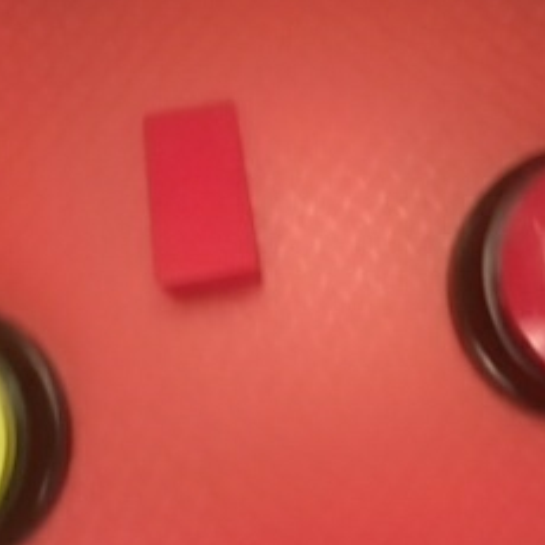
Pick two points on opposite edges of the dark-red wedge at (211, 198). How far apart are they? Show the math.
Real size ~ 2.9 cm
Endpoints: (150, 207), (249, 193)
Size in pixels = sqrt((249 - 150)**2 + (207 - 193)**2) = 100 px
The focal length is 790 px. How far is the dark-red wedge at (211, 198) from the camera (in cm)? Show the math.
Distance from the camera = focal length * real size / size in pixels = 790 * 2.9 / 100 = 22.9 cm
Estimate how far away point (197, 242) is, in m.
0.225
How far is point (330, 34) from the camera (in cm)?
25.8
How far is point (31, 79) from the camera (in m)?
0.252
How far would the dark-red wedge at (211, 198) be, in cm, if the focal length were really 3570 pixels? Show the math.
Distance from the camera = focal length * real size / size in pixels = 3570 * 2.9 / 100 = 103.5 cm
